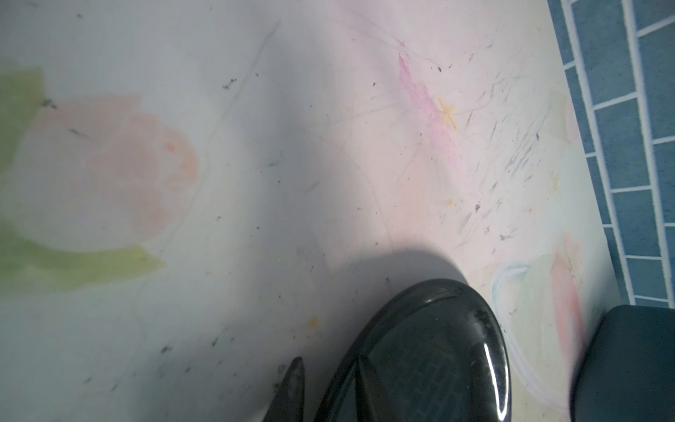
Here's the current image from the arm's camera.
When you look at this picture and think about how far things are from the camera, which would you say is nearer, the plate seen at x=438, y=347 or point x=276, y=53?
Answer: point x=276, y=53
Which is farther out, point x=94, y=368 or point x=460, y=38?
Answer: point x=460, y=38
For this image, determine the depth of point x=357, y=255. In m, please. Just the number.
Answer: 0.115
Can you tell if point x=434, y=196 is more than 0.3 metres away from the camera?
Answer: nope
